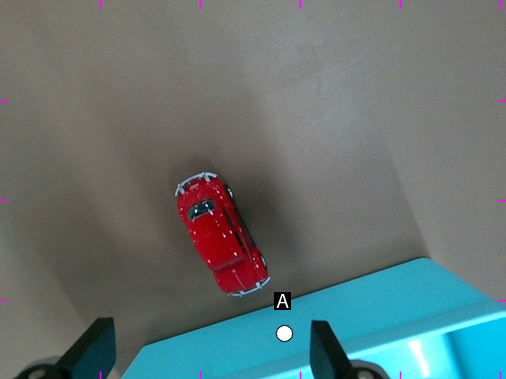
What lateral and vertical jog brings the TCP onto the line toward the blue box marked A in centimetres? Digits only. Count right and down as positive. (+4.8, +5.1)
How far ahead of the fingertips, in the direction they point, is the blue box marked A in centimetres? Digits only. 9.2
